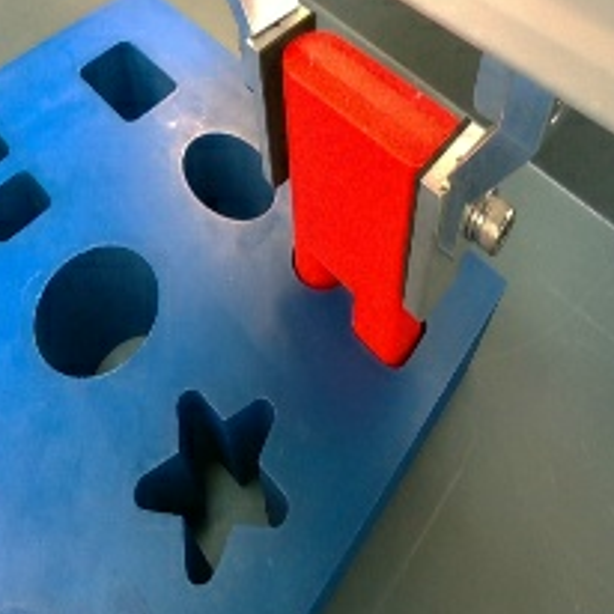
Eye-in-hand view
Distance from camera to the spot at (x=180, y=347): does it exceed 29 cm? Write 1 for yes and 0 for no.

0

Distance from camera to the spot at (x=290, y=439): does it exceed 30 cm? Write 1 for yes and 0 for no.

0

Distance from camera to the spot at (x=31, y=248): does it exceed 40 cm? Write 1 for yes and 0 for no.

0

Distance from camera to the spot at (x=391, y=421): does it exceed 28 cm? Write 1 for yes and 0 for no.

0

